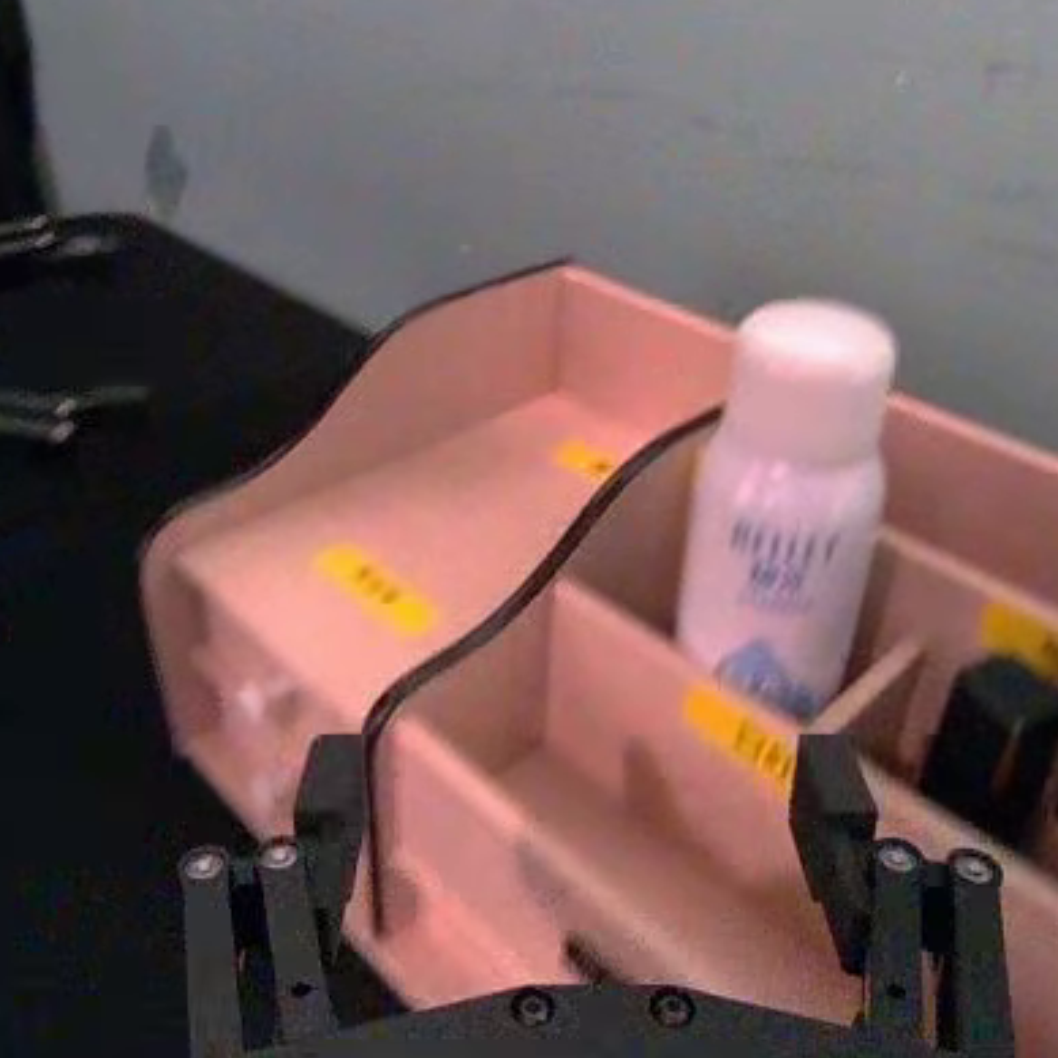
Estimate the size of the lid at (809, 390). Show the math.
Actual size ≈ 3.7 cm
Endpoints: (798, 461), (824, 303)
Size in pixels = √((824 − 798)² + (461 − 303)²) = 160 px
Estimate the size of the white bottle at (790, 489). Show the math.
Actual size ≈ 9.7 cm
Endpoints: (744, 693), (832, 305)
Size in pixels = √((832 − 744)² + (693 − 305)²) = 398 px
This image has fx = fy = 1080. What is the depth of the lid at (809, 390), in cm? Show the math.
Distance = focal length × actual size / size in pixels = 1080 × 3.7 / 160 = 25.0 cm
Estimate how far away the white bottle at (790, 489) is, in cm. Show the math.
Distance = focal length × actual size / size in pixels = 1080 × 9.7 / 398 = 26.3 cm
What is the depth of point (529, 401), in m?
0.433
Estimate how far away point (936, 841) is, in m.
0.225
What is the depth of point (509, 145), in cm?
54.5
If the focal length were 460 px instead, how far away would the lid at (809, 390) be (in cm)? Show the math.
Distance = focal length × actual size / size in pixels = 460 × 3.7 / 160 = 10.6 cm
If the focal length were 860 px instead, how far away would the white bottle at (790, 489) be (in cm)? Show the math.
Distance = focal length × actual size / size in pixels = 860 × 9.7 / 398 = 21.0 cm
